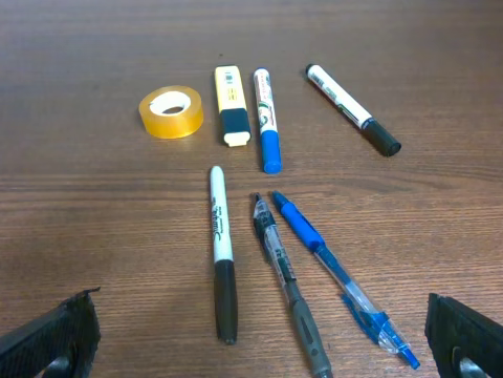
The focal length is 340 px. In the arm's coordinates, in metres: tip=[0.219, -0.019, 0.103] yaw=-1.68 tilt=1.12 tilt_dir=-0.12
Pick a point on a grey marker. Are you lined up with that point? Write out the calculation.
Grey marker: pixel (264, 222)
Going straight down, the gripper lands: below the image
Error right in the image ≈ 0.001 m
Error up in the image ≈ 0.101 m
Image right, in the arm's axes = (cos(yaw), sin(yaw)) = (cos(-1.68), sin(-1.68)) = (-0.109, -0.994)
Image up, in the arm's axes = (-sin(yaw), cos(yaw)) = (0.994, -0.109)
Move = error right × image right + error up × image up = 0.001 × (-0.109, -0.994) + 0.101 × (0.994, -0.109) = (0.100, -0.012) m
New position = tip + move = (0.219, -0.019) + (0.100, -0.012) = (0.319, -0.031) m
Distance to move = √(0.100² + (-0.012)²) = 0.101 m
Lined up (within 0.02 m)? 0.101 ≥ 0.02, so no
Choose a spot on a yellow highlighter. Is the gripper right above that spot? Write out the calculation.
Yellow highlighter: pixel (227, 74)
Going straight down, the gripper lands: below the image
Error right in the image ≈ -0.038 m
Error up in the image ≈ 0.274 m
Image right, in the arm's axes = (cos(yaw), sin(yaw)) = (cos(-1.68), sin(-1.68)) = (-0.109, -0.994)
Image up, in the arm's axes = (-sin(yaw), cos(yaw)) = (0.994, -0.109)
Move = error right × image right + error up × image up = -0.038 × (-0.109, -0.994) + 0.274 × (0.994, -0.109) = (0.276, 0.008) m
New position = tip + move = (0.219, -0.019) + (0.276, 0.008) = (0.495, -0.011) m
Distance to move = √(0.276² + 0.008²) = 0.276 m
Lined up (within 0.02 m)? 0.276 ≥ 0.02, so no
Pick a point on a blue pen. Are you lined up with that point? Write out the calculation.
Blue pen: pixel (262, 78)
Going straight down, the gripper lands: below the image
Error right in the image ≈ -0.003 m
Error up in the image ≈ 0.268 m
Image right, in the arm's axes = (cos(yaw), sin(yaw)) = (cos(-1.68), sin(-1.68)) = (-0.109, -0.994)
Image up, in the arm's axes = (-sin(yaw), cos(yaw)) = (0.994, -0.109)
Move = error right × image right + error up × image up = -0.003 × (-0.109, -0.994) + 0.268 × (0.994, -0.109) = (0.267, -0.026) m
New position = tip + move = (0.219, -0.019) + (0.267, -0.026) = (0.486, -0.045) m
Distance to move = √(0.267² + (-0.026)²) = 0.268 m
Lined up (within 0.02 m)? 0.268 ≥ 0.02, so no
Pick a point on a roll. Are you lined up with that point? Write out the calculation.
Roll: pixel (171, 106)
Going straight down, the gripper lands: below the image
Error right in the image ≈ -0.085 m
Error up in the image ≈ 0.219 m
Image right, in the arm's axes = (cos(yaw), sin(yaw)) = (cos(-1.68), sin(-1.68)) = (-0.109, -0.994)
Image up, in the arm's axes = (-sin(yaw), cos(yaw)) = (0.994, -0.109)
Move = error right × image right + error up × image up = -0.085 × (-0.109, -0.994) + 0.219 × (0.994, -0.109) = (0.227, 0.061) m
New position = tip + move = (0.219, -0.019) + (0.227, 0.061) = (0.446, 0.042) m
Distance to move = √(0.227² + 0.061²) = 0.235 m
Lined up (within 0.02 m)? 0.235 ≥ 0.02, so no
